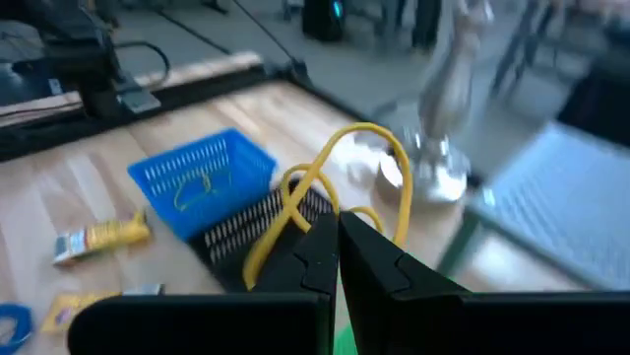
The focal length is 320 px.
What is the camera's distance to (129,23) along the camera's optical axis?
344.2cm

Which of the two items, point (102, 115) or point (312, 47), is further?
point (312, 47)

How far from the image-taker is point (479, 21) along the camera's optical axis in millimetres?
331

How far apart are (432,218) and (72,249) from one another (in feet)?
1.418

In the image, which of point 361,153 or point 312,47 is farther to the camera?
point 312,47

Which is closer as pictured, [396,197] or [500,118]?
[396,197]

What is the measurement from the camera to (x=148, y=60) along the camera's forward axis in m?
2.678

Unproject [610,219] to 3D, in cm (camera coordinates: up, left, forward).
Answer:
(-3.7, -24.7, 26.3)

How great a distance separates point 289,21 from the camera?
397.1cm

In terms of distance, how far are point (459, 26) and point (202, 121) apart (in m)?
0.439

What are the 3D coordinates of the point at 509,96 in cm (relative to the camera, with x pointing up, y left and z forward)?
(63.4, -158.6, 256.8)

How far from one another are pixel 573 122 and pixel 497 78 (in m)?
0.947

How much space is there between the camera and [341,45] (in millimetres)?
3432

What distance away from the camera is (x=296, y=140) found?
0.557 metres

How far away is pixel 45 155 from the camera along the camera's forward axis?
1.582 feet

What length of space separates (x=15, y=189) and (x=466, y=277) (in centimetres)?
58.6

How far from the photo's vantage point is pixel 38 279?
1.080 feet

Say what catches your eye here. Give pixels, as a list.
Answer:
- yellow rubber band (335, 173)
